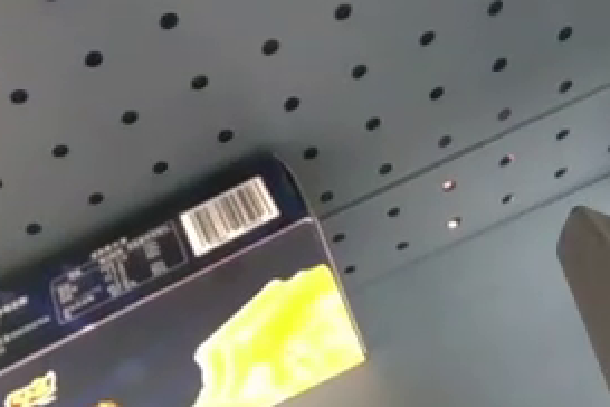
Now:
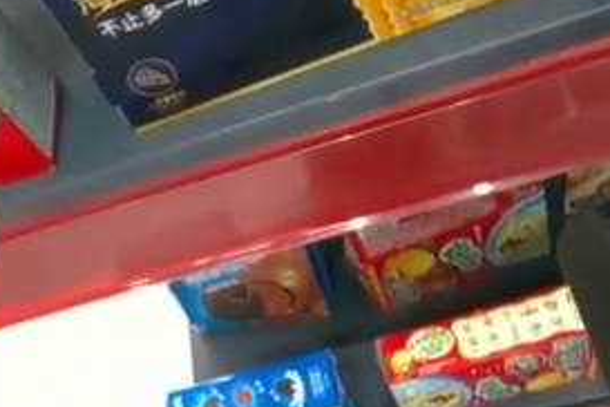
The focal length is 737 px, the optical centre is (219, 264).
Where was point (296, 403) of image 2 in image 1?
out of view
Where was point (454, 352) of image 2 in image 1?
out of view
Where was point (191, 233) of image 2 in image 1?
out of view
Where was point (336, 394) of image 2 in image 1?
out of view
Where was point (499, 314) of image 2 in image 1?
out of view
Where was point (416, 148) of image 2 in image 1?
out of view
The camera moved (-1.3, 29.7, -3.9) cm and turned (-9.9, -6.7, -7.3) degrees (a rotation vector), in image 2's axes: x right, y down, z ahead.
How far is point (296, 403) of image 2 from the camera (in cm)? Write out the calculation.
Same point in image 1: out of view, so can't triangulate
Estimated depth ≈ 51.7 cm
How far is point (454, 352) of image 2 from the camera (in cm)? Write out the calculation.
Same point in image 1: out of view, so can't triangulate
Estimated depth ≈ 49.1 cm
